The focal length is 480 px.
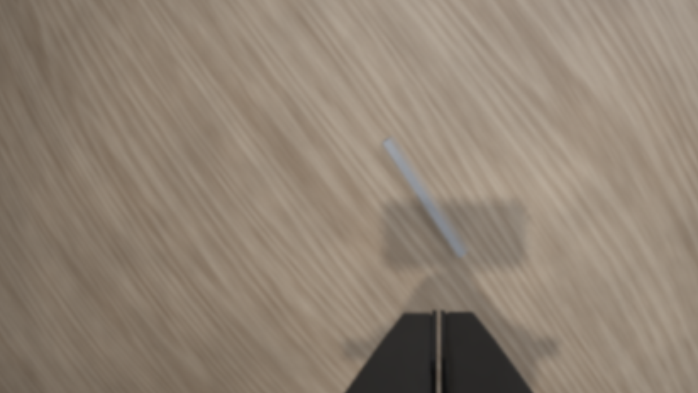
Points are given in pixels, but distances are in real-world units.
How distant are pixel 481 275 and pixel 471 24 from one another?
0.115 metres

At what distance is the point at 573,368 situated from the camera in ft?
0.715

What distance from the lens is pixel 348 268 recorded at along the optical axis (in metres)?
0.228

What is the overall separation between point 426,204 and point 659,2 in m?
0.144

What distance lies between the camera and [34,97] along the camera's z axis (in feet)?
0.805

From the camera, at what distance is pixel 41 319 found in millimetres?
286

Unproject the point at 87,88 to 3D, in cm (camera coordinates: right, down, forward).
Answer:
(-14.7, -6.0, 23.6)

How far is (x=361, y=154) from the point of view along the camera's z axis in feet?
0.703

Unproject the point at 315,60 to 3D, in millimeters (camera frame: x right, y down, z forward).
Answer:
(-16, -61, 209)

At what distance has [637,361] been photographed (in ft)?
0.689

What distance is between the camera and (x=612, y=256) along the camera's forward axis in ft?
0.660

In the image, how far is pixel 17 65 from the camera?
24.4 cm

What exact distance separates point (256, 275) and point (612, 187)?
0.179 metres

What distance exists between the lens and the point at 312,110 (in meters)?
0.214

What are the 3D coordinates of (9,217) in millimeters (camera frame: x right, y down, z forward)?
(-234, 12, 271)
